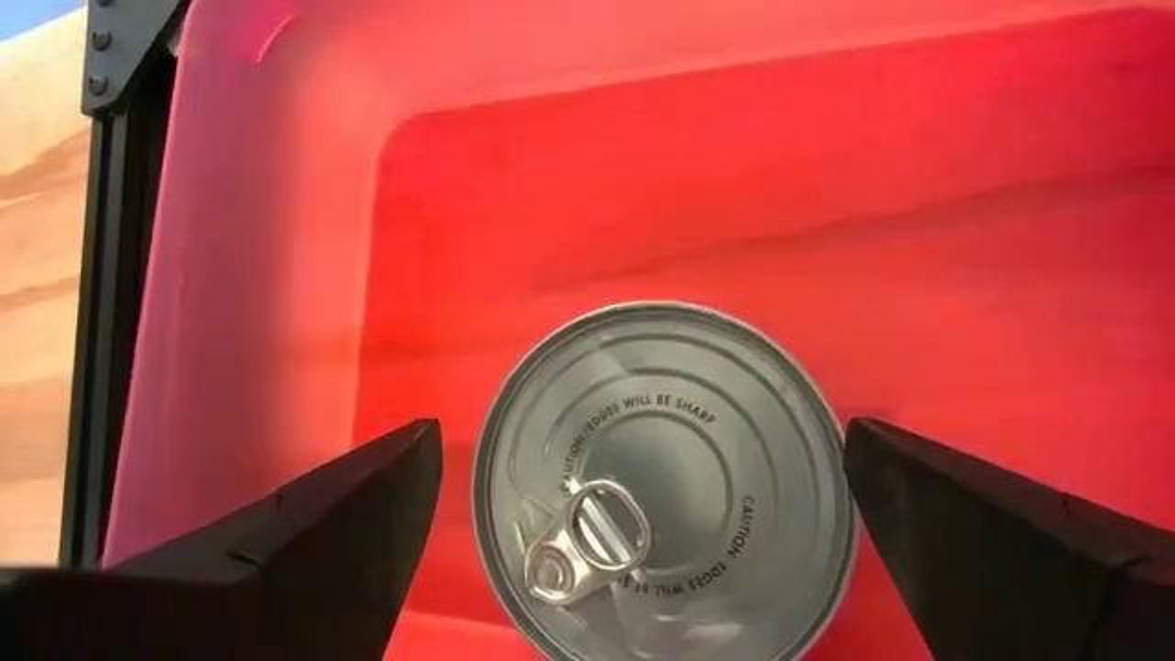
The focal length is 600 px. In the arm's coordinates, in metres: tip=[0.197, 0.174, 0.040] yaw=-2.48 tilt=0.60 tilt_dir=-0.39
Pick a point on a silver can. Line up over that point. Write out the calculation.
Silver can: at (665, 481)
Where the gripper would land: (665, 438)
Offset right in the image: about 0.000 m
Offset up in the image: about -0.009 m
Image right, in the arm's axes = (cos(yaw), sin(yaw)) = (cos(-2.48), sin(-2.48)) = (-0.789, -0.614)
Image up, in the arm's axes = (-sin(yaw), cos(yaw)) = (0.614, -0.789)
Move = offset right * image right + offset up * image up = 0.000 * (-0.789, -0.614) + (-0.009) * (0.614, -0.789) = (-0.006, 0.007) m
Goal = tip + move = (0.197, 0.174) + (-0.006, 0.007) = (0.191, 0.181) m
Length of the move = sqrt((-0.006)^2 + 0.007^2) = 0.009 m
Lined up before moving (within 0.02 m)? 0.009 < 0.02, so yes
